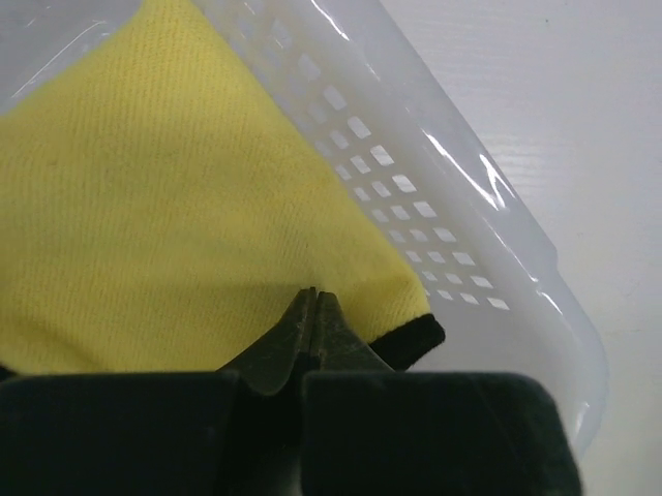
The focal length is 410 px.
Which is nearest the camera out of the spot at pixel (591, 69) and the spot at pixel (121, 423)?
spot at pixel (121, 423)
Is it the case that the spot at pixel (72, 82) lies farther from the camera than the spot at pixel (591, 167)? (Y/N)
N
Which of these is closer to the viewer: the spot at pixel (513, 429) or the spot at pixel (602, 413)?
spot at pixel (513, 429)
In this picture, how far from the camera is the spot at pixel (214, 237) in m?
0.142
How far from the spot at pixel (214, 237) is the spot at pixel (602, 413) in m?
0.276
